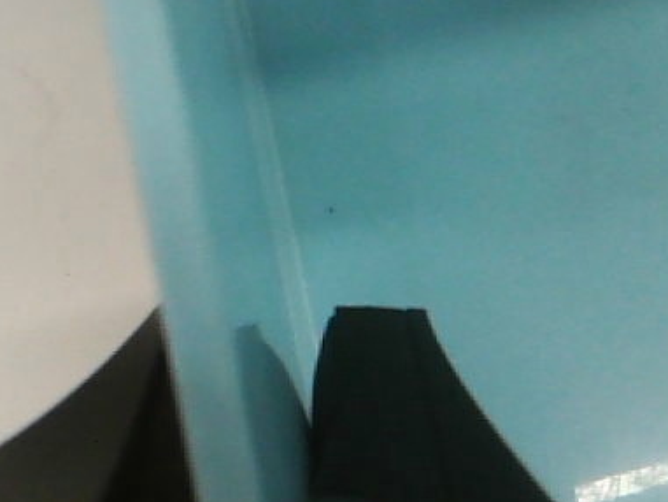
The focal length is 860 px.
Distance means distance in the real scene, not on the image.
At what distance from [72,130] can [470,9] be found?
0.091 metres

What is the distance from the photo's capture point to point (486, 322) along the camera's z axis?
18.7 cm

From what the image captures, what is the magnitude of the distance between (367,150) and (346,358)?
0.090 metres

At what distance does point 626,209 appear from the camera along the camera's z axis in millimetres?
184

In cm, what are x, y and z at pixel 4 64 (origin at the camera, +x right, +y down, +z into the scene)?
(-7.3, -4.2, 18.7)

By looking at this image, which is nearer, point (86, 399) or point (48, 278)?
point (86, 399)

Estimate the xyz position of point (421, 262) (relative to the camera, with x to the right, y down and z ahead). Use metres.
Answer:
(0.019, 0.002, 0.186)

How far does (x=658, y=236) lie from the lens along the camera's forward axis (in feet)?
0.608

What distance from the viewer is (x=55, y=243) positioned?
0.645 feet

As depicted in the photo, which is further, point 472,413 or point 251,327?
point 251,327

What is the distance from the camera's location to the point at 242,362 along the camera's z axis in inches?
3.59

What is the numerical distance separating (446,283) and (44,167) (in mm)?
93

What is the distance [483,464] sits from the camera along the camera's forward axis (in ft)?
0.265

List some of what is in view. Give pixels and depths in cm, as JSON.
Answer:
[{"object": "blue box", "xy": [558, 148], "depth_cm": 18.2}]

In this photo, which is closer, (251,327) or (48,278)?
(251,327)

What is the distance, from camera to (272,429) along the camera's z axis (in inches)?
3.33

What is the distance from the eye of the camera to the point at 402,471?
7.8cm

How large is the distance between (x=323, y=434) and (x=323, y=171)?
10.5 centimetres
